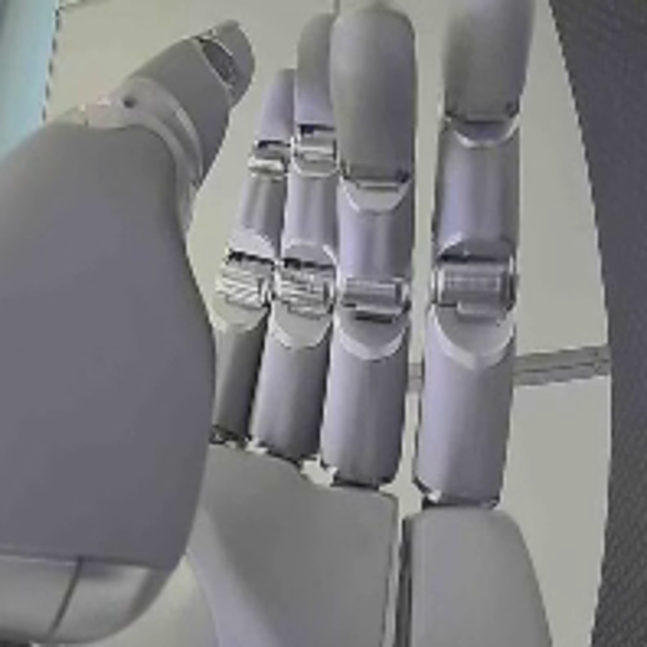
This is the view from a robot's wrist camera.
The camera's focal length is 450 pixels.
1. please estimate depth for pixel 537,165
[mm] No need to be exact. Format: JSON
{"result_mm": 1063}
2. So how far away from us is pixel 524,302 in this picture (mm)? No need to be exact. Format: JSON
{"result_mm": 1079}
3. Estimate the distance between the camera and pixel 246,17. [mm] No need to be exact. Format: JSON
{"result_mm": 1091}
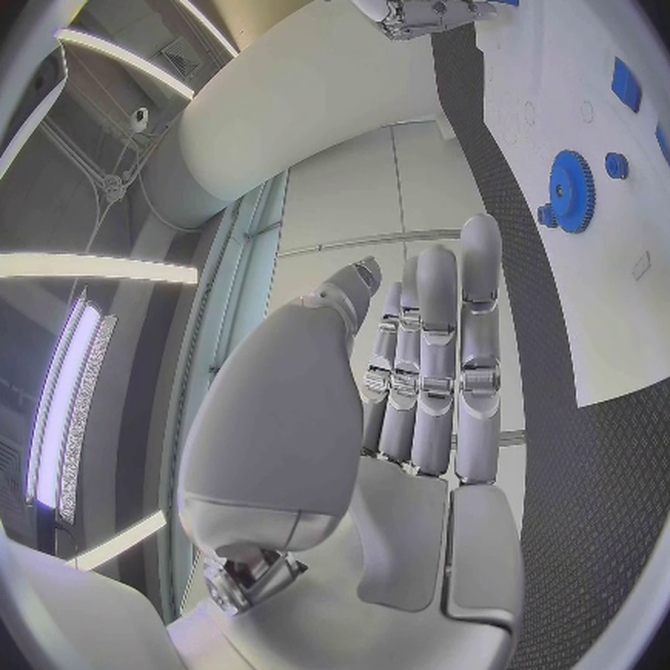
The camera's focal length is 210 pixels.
4. please estimate depth for pixel 318,213
[mm] No need to be exact. Format: JSON
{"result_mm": 1454}
5. So how far away from us is pixel 505,381 in this picture (mm)? No need to be exact. Format: JSON
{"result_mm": 809}
6. Estimate the distance between the camera and pixel 355,128. [mm] No need to be exact. Format: JSON
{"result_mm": 918}
